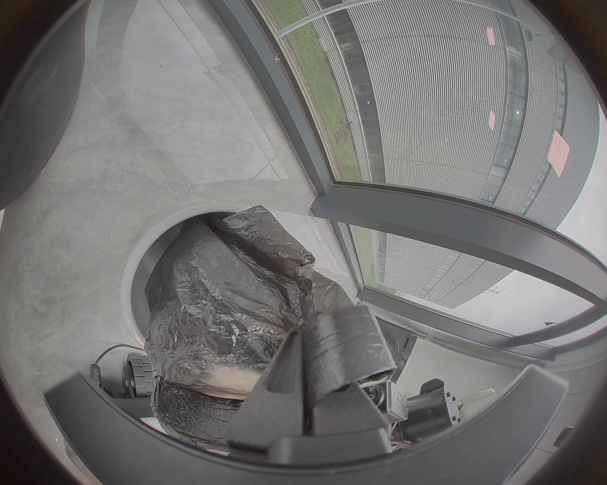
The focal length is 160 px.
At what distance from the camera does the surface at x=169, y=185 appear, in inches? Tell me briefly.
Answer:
In camera coordinates, the surface at x=169, y=185 has a depth of 10.8 in.
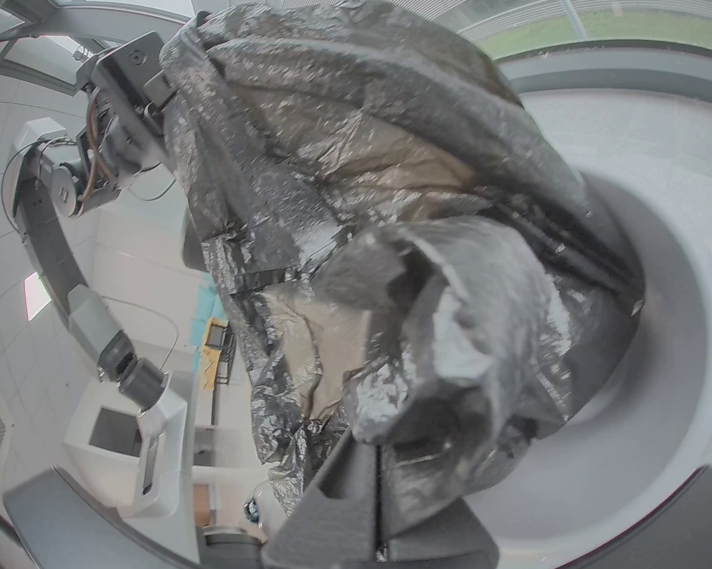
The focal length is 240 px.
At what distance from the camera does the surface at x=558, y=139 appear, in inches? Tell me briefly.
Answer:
In camera coordinates, the surface at x=558, y=139 has a depth of 10.9 in.
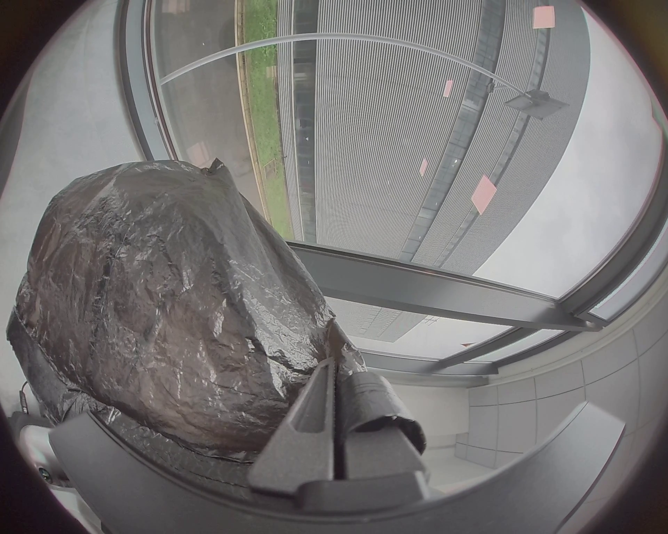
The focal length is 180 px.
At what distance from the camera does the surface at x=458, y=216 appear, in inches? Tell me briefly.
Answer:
In camera coordinates, the surface at x=458, y=216 has a depth of 20.3 in.
